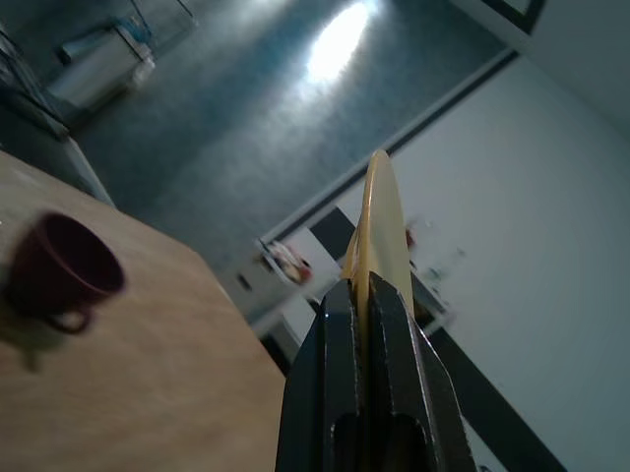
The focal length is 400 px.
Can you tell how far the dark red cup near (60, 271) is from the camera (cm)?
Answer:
31.6 cm
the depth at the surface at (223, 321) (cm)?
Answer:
82.7 cm
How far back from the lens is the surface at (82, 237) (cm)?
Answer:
38.0 cm
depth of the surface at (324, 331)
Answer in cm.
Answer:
7.9 cm
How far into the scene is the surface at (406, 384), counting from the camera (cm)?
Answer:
6.7 cm
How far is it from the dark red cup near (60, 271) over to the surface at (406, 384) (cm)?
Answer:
33.3 cm
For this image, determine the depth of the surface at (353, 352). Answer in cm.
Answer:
7.5 cm
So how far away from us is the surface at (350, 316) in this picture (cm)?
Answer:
8.4 cm
